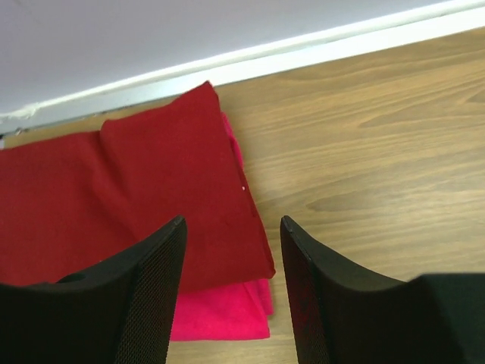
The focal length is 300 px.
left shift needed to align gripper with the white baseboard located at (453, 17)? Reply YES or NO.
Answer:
NO
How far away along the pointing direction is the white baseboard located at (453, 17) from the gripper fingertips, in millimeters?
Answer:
about 222 millimeters
